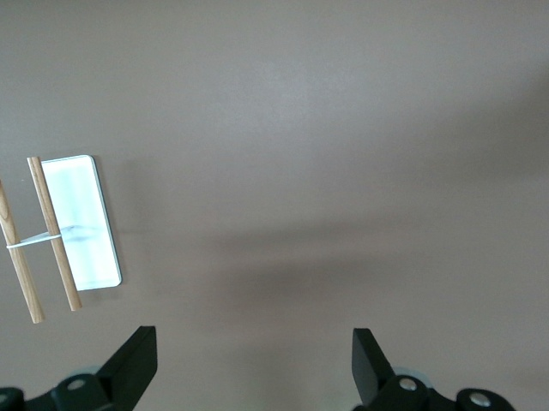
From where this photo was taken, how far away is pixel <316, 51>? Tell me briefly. I'd say 0.55 metres.
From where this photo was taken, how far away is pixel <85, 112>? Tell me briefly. I'd say 0.59 metres.
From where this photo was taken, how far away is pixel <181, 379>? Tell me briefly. I'd say 0.69 metres.
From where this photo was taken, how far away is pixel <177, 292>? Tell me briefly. I'd say 0.65 metres.
